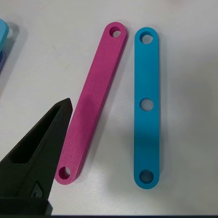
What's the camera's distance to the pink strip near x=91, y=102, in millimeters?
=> ~146 millimeters
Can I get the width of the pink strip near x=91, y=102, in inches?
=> ~0.8 inches
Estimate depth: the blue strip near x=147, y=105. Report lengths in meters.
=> ~0.148 meters
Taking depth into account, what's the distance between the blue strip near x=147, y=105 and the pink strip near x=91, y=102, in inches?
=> ~1.6 inches
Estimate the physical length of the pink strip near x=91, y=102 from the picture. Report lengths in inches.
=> ~5.0 inches
